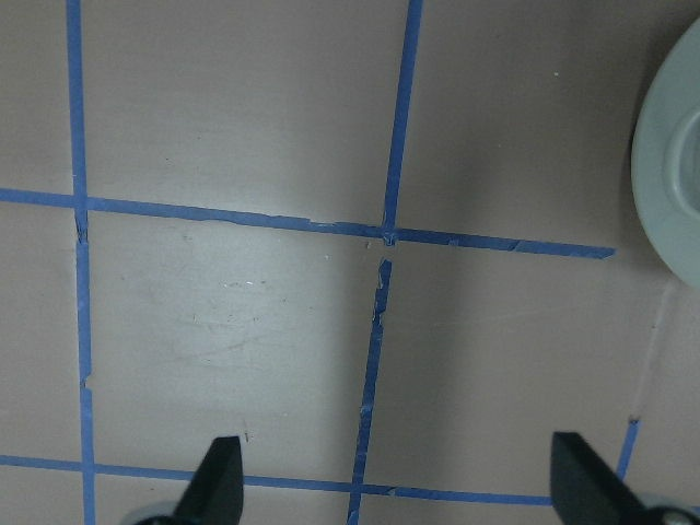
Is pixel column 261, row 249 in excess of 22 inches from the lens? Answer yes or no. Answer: No.
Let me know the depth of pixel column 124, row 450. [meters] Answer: 0.44 meters.
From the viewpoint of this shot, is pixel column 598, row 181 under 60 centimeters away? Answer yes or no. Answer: Yes.
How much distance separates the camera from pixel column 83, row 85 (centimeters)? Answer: 36 centimeters.
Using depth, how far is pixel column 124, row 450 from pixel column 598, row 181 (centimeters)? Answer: 45 centimeters.
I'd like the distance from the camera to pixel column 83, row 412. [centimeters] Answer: 43 centimeters.
